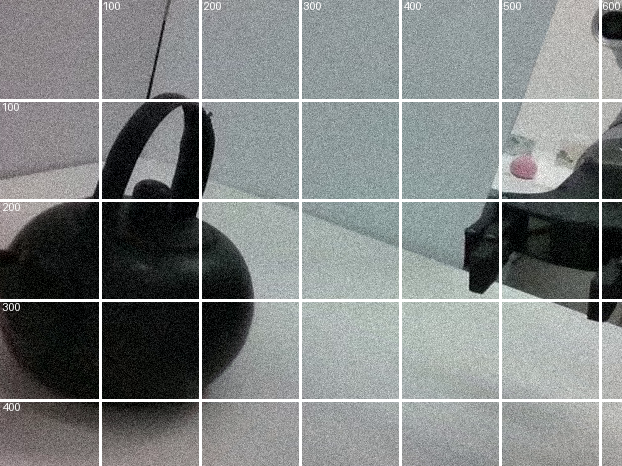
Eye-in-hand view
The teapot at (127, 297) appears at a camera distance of 37.1 cm.
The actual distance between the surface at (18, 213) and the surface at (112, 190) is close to 29.5 cm.
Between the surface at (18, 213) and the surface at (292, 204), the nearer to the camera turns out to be the surface at (18, 213).
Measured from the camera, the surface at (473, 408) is 50.8 cm away.
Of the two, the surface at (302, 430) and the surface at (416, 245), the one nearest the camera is the surface at (302, 430).
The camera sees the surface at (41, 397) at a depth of 39.6 cm.
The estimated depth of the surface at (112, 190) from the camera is 37.2 cm.
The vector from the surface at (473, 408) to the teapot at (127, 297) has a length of 25.3 cm.
